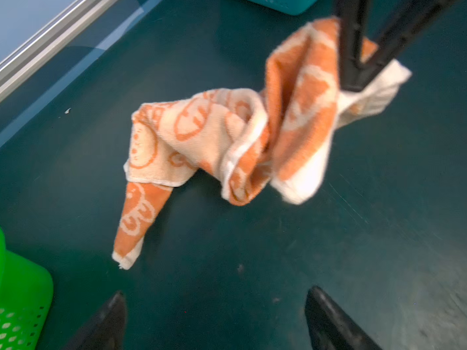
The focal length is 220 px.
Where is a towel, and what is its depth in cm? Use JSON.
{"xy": [256, 138], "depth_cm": 14.2}
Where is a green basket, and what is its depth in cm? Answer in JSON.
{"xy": [3, 321], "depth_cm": 17.9}
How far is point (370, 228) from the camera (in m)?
0.20
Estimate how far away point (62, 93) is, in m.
0.41
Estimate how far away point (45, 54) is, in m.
0.36
